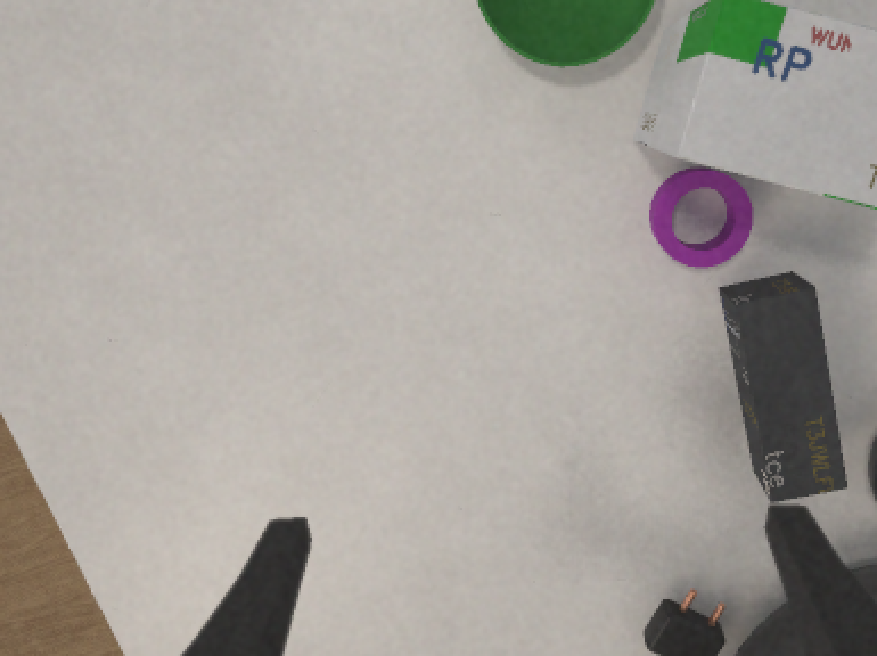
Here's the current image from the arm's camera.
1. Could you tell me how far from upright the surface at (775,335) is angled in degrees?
90 deg.
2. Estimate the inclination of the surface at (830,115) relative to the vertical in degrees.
90 deg.
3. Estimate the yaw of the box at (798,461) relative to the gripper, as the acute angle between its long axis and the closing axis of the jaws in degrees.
78 deg.
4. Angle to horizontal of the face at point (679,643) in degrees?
0 deg.
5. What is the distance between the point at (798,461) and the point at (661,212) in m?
0.146 metres.
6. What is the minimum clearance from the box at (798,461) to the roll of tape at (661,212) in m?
0.017 metres.
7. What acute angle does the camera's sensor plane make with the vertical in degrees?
72 deg.
